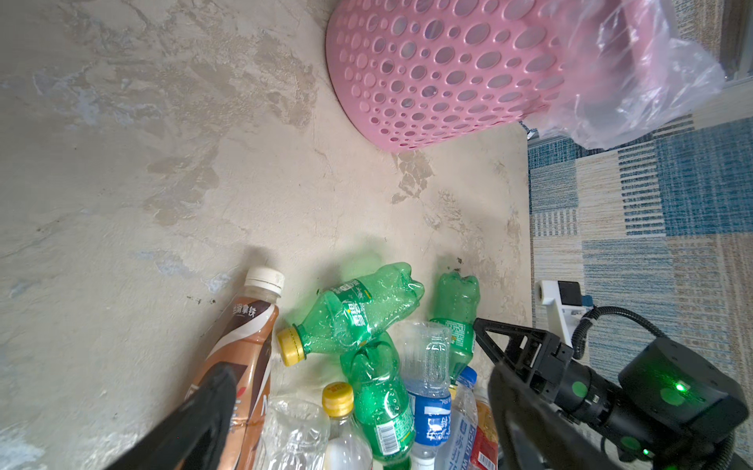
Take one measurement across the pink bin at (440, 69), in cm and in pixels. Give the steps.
True size ≈ 22.8 cm
Opposite edges: (330, 75), (561, 75)
Size in pixels = 561 − 330 = 231 px
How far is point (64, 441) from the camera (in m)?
0.164
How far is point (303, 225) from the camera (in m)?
0.281
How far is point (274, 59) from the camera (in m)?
0.276
